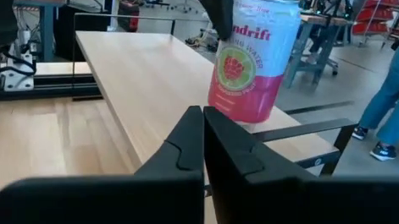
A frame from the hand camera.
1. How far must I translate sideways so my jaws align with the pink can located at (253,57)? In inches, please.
right: 2.2 in
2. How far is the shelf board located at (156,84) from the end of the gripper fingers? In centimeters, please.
around 23.7 cm
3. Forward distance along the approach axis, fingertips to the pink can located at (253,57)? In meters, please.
around 0.132 m
